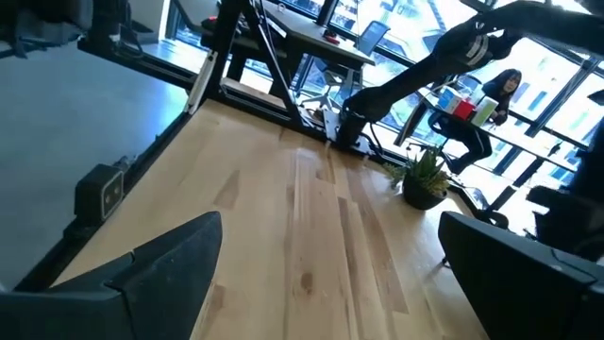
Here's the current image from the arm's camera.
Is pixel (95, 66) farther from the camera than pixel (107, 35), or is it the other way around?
pixel (95, 66)
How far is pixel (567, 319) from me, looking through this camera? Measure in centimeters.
6.1 cm
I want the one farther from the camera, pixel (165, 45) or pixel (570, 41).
pixel (165, 45)
